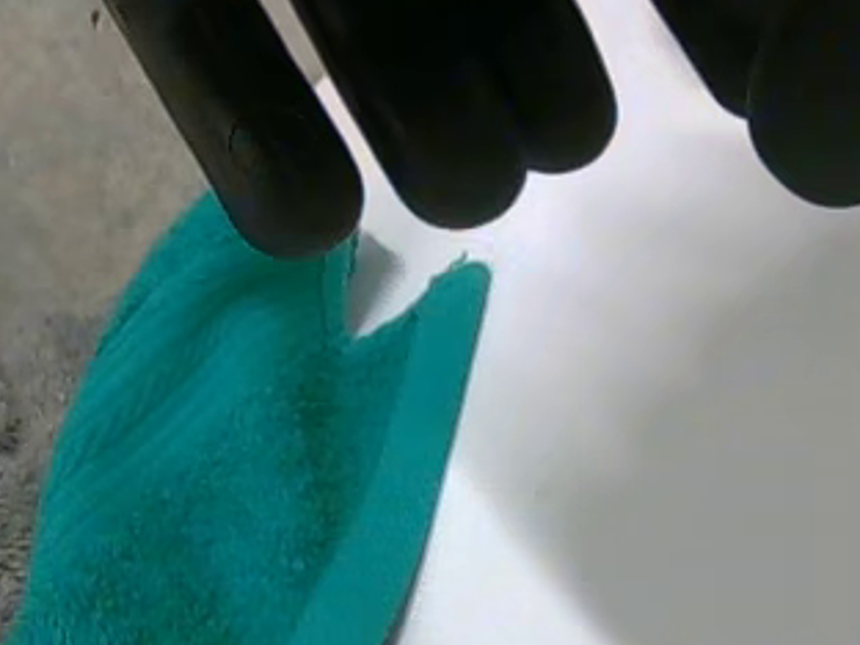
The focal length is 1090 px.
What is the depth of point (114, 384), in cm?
23.6
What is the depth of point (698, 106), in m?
0.26
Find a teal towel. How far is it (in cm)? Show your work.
Position in the image: (246, 469)
Endpoints: (41, 529), (396, 618)
Size in pixels = sqrt((396 - 41)^2 + (618 - 529)^2) = 366 px
True size ≈ 7.2 cm
Depth = focal length * true size / size in pixels = 1090 * 7.2 / 366 = 21.4 cm
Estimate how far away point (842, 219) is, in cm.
19.8
